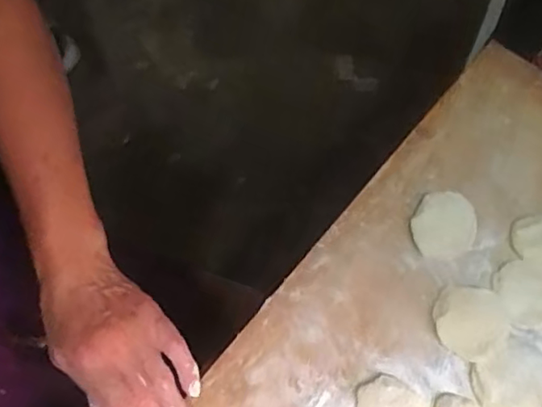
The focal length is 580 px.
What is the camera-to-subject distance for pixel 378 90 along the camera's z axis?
1.465 m

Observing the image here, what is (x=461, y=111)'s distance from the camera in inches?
21.84

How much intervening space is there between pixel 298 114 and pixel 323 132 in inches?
3.10

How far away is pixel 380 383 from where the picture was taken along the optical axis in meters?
0.453

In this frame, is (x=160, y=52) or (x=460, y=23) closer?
(x=460, y=23)

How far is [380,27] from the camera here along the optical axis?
1.396 metres

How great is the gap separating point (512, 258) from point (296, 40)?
43.21 inches

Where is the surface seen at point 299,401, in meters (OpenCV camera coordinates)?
(0.022, 0.155, 0.455)

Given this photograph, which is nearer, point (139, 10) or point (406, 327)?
point (406, 327)

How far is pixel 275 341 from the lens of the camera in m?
0.471

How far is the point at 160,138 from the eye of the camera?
1.536 m

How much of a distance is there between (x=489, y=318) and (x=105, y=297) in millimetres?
307

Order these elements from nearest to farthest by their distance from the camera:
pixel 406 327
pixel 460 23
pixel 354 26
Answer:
pixel 406 327 < pixel 460 23 < pixel 354 26

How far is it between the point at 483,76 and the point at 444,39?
2.641 ft

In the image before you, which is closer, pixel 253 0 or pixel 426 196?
pixel 426 196

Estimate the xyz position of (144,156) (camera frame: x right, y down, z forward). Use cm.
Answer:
(-33.3, -12.5, 153.2)

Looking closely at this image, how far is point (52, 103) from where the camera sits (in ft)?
1.385

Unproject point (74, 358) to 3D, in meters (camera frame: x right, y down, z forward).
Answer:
(-0.133, 0.105, 0.394)

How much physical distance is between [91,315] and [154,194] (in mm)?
1110

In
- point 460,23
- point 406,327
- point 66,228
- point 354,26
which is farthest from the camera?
point 354,26

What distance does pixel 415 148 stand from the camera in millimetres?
539

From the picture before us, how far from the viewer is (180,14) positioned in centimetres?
155.5

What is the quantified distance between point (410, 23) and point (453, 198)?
37.50 inches
